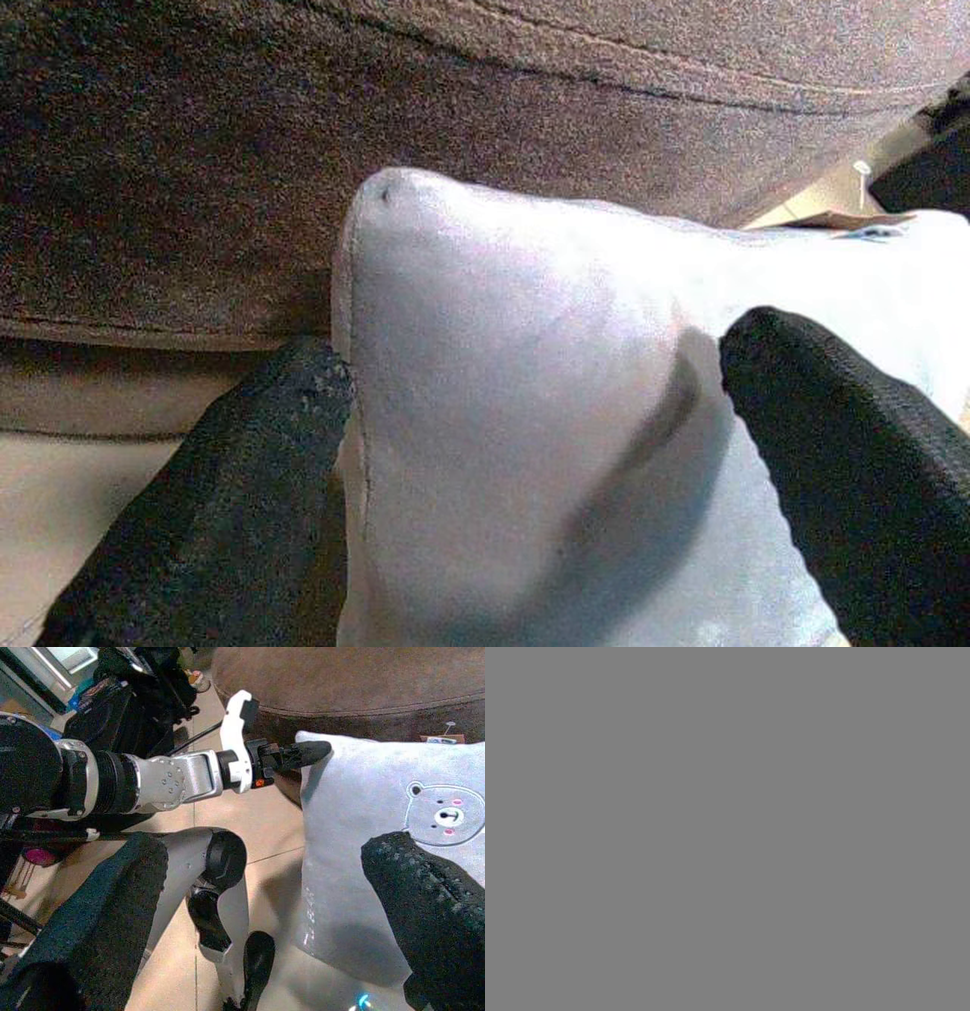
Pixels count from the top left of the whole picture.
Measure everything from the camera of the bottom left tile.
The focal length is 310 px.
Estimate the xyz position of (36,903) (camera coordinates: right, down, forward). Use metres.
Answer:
(-0.717, 0.266, 1.052)

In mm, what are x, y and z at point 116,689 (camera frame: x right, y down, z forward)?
(-448, -488, 1076)

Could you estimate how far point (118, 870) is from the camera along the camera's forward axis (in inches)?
3.02

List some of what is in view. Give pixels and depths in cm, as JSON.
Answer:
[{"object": "pillow", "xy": [345, 852], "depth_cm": 40.0}]

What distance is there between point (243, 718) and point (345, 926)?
342 millimetres

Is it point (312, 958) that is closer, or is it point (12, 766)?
point (12, 766)

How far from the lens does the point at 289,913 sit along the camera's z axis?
0.68 m

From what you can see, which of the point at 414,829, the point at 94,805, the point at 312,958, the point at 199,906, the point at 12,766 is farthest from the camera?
the point at 312,958

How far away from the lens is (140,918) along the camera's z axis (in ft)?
0.27

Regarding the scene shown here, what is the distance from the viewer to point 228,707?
0.37 m

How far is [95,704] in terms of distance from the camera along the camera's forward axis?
1.12 m

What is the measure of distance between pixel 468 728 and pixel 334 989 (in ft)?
1.58

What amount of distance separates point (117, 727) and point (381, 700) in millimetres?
842

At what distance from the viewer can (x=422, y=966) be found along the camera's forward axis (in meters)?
0.08

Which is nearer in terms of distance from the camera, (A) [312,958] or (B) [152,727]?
(A) [312,958]

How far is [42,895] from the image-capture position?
1065mm

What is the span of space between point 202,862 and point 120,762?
175 millimetres

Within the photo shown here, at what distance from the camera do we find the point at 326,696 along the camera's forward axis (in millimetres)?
398
